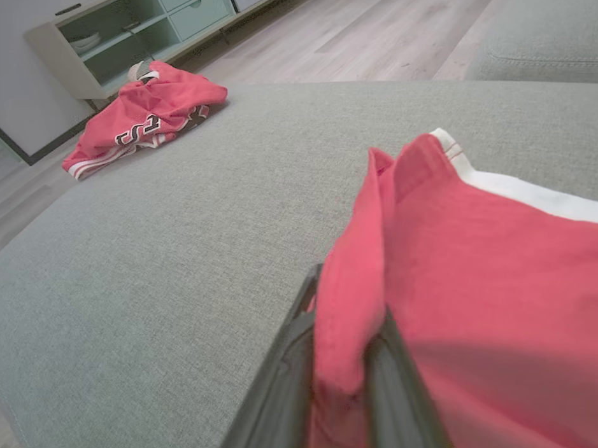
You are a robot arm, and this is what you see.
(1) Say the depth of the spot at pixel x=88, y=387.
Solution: 21.5 centimeters
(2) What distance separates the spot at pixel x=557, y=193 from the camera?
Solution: 15.7 centimeters
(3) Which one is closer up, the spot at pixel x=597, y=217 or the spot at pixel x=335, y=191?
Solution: The spot at pixel x=597, y=217
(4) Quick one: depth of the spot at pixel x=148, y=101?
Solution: 43.5 centimeters
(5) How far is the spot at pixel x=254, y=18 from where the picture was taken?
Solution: 269.6 centimeters
